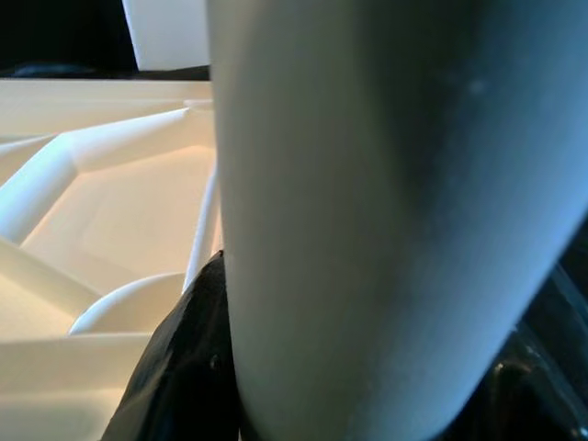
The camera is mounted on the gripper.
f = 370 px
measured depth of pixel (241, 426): 64 mm
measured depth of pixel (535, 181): 49 mm
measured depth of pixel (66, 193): 249 mm
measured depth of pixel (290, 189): 53 mm
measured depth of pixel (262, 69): 48 mm
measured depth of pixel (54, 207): 238 mm
